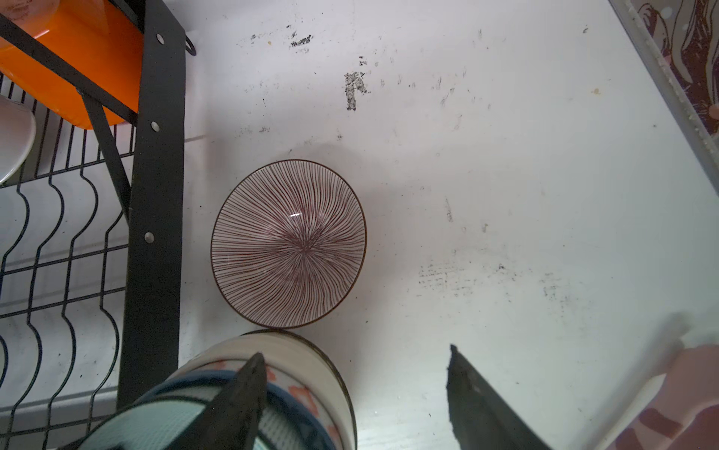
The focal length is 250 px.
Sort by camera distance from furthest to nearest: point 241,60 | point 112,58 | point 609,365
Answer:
point 241,60 > point 112,58 > point 609,365

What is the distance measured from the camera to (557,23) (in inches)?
10.58

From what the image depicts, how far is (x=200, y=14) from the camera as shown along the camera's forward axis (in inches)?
12.93

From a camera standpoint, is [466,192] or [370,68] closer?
[466,192]

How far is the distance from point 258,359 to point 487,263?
19.5cm

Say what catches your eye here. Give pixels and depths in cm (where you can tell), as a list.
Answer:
- white bowl (13,140)
- orange bowl (97,38): 22.0 cm

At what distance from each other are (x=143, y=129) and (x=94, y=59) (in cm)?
8.8

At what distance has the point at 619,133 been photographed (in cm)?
23.3

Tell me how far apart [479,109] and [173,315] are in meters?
0.33

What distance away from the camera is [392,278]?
8.75 inches

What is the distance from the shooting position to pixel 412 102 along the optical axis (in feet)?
0.86

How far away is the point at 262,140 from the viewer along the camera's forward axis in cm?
27.1

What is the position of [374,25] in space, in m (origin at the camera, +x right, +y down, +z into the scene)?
(0.019, -0.213, 0.294)

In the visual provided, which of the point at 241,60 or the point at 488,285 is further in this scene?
the point at 241,60

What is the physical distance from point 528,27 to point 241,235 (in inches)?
13.86

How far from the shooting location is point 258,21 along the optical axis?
314mm

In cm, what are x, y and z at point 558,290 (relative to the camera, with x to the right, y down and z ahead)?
(16.4, 5.3, 20.6)

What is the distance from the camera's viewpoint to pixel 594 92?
0.24 metres
